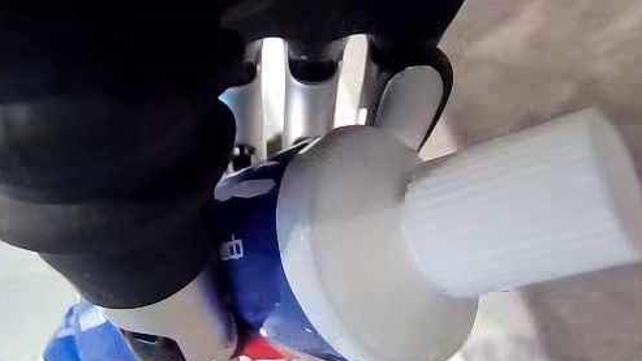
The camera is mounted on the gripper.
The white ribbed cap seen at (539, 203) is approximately 2.6 cm in width.
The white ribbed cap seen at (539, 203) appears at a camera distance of 6.3 cm.
